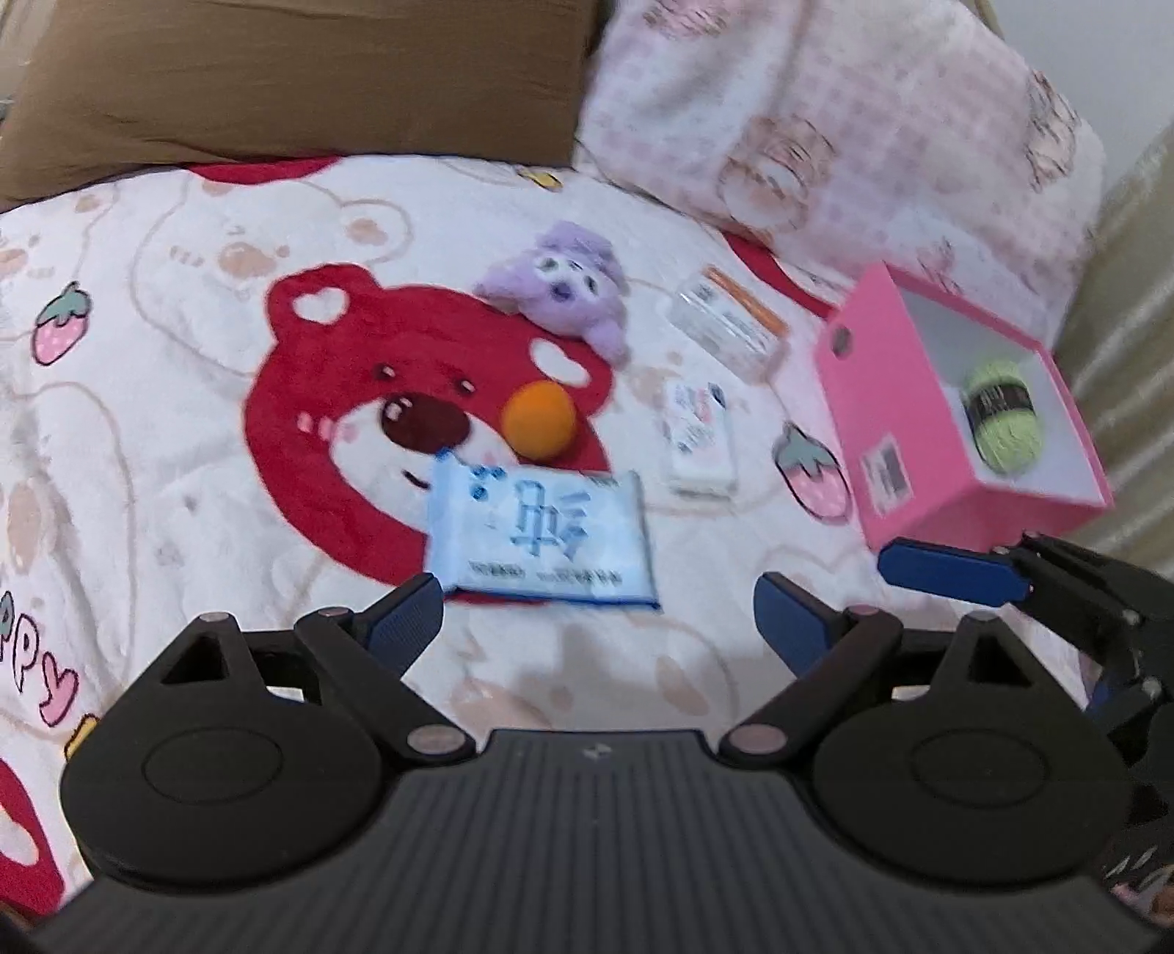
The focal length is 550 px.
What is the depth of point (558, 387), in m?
0.319
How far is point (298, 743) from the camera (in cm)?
5.4
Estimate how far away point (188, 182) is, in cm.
33.1
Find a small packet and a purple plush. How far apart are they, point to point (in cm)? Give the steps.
Small packet: at (519, 531), depth ≈ 27.2 cm
Purple plush: at (564, 282), depth ≈ 35.5 cm
Offset in the image plane ≈ 15.4 cm
Depth offset = 35.5 - 27.2 = 8.3 cm
Distance = √(offset in the image plane² + depth offset²) = √(15.4² + 8.3²) = 17.5 cm
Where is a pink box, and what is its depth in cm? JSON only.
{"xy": [902, 346], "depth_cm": 34.4}
